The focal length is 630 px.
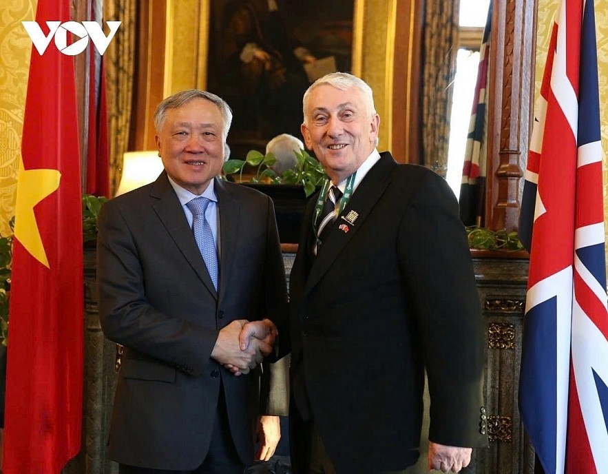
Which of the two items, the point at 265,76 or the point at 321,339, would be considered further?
the point at 265,76

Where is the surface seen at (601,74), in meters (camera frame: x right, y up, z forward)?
(1.44, 0.79, 3.04)

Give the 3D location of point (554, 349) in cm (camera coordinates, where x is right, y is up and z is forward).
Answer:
(86, -39, 216)

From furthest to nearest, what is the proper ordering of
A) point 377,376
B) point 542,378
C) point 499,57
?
point 499,57
point 542,378
point 377,376

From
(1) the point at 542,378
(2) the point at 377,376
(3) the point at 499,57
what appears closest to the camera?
(2) the point at 377,376

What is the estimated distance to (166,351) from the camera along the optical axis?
171 cm

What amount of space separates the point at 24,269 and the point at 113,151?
95cm

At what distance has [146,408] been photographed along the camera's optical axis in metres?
1.76

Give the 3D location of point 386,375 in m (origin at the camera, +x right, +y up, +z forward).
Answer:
(0.22, -0.36, 1.65)

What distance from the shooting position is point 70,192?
98.5 inches

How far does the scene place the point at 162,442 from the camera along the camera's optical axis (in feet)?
5.74

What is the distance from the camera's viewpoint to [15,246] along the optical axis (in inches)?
96.0

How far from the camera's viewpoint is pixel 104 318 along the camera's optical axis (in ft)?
5.78

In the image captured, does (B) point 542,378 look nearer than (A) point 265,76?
Yes

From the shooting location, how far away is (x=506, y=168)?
289 cm

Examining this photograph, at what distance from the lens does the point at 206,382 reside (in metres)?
1.81

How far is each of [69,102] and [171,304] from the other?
1160 millimetres

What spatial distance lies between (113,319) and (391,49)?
6.93 feet

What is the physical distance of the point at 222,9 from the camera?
3312 mm

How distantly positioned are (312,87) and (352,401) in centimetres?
89

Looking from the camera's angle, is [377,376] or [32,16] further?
[32,16]

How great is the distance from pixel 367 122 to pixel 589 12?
1.02m

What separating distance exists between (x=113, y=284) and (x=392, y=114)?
186 cm
